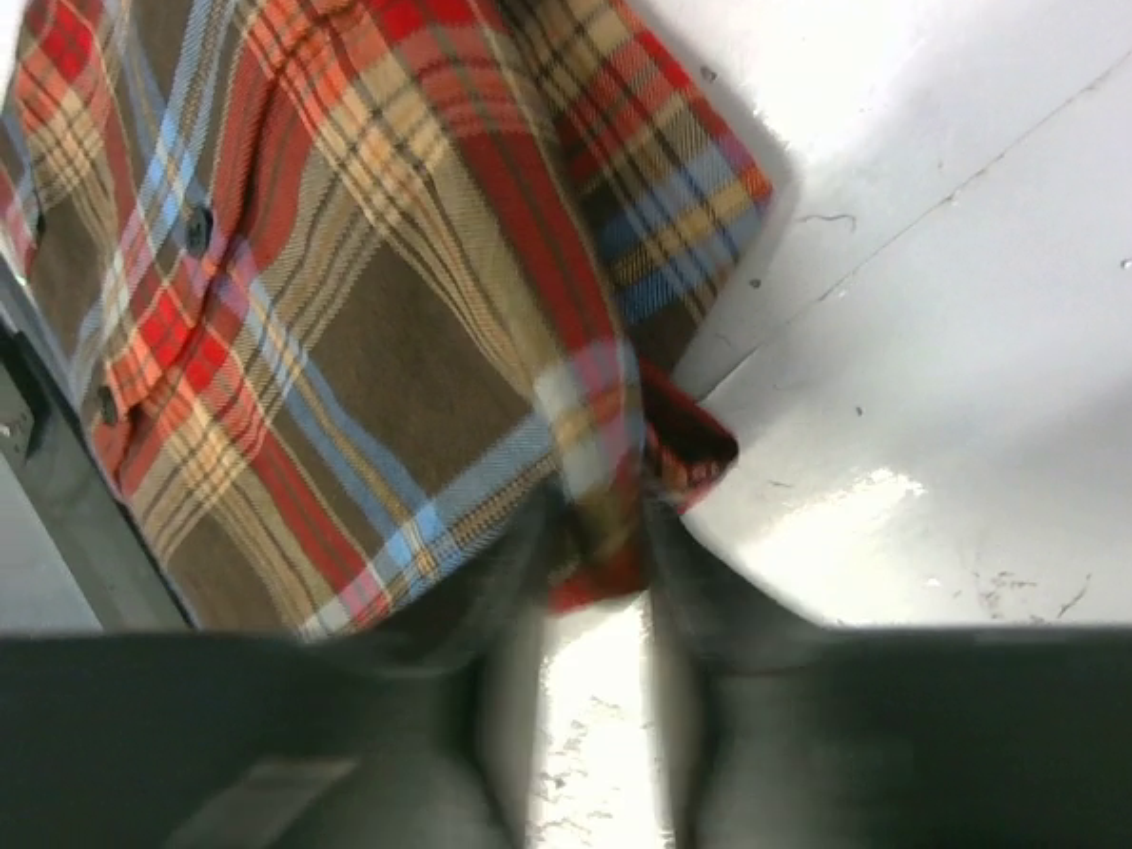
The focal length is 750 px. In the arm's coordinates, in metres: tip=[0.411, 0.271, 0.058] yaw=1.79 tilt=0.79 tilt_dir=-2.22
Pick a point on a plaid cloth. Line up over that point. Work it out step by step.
Plaid cloth: at (377, 221)
Going straight down, the gripper lands at: (595, 497)
Gap right in the picture ≈ -0.043 m
Gap up in the picture ≈ 0.054 m
Picture right, in the arm's axes = (cos(yaw), sin(yaw)) = (cos(1.79), sin(1.79)) = (-0.217, 0.976)
Picture up, in the arm's axes = (-sin(yaw), cos(yaw)) = (-0.976, -0.217)
Move = gap right * picture right + gap up * picture up = -0.043 * (-0.217, 0.976) + 0.054 * (-0.976, -0.217) = (-0.043, -0.054) m
Target = tip + move = (0.411, 0.271) + (-0.043, -0.054) = (0.368, 0.217) m
Length of the move = sqrt((-0.043)^2 + (-0.054)^2) = 0.069 m
Lined up to begin with (within 0.02 m)? 0.069 >= 0.02, so no
